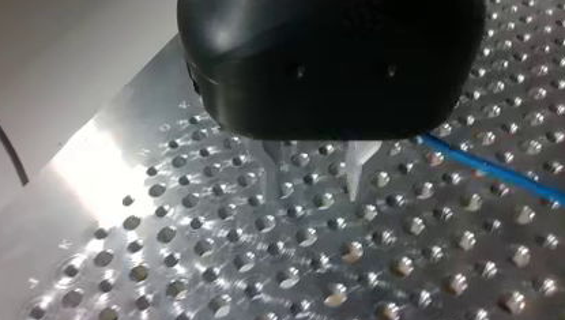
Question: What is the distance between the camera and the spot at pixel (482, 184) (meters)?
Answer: 0.184

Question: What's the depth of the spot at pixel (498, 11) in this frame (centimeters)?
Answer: 26.9

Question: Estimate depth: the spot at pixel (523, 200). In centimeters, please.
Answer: 17.6

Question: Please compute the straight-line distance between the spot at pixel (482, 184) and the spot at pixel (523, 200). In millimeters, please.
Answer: 17

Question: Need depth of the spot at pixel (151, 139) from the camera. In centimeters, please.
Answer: 23.2

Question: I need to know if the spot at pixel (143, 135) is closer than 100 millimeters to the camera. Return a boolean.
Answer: false

